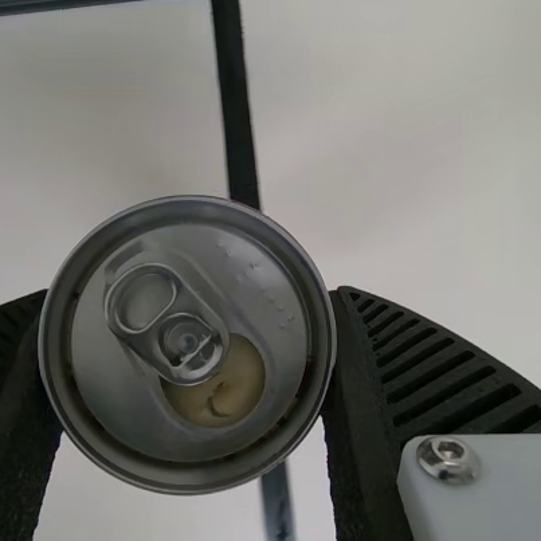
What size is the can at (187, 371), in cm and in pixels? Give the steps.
True span ≈ 5.3 cm
Edges: (187, 196), (187, 493)
Apparent span = 493 − 196 = 297 px
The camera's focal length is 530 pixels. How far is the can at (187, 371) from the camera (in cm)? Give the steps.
Distance = focal length × true span ÷ apparent span = 530 × 5.3 ÷ 297 = 9.5 cm
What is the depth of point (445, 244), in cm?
32.6
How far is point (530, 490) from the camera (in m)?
0.060
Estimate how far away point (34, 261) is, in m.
0.326
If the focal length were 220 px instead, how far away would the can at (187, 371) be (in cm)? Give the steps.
Distance = focal length × true span ÷ apparent span = 220 × 5.3 ÷ 297 = 3.9 cm
